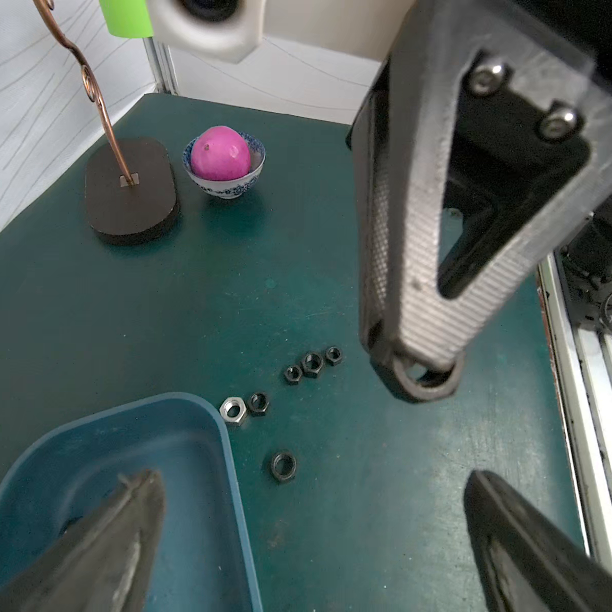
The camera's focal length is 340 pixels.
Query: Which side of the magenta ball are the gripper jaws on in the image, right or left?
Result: right
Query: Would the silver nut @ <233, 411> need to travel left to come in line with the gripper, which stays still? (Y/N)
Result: N
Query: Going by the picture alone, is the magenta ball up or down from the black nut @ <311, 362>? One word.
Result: up
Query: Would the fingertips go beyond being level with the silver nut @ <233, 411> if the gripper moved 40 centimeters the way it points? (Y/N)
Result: Y
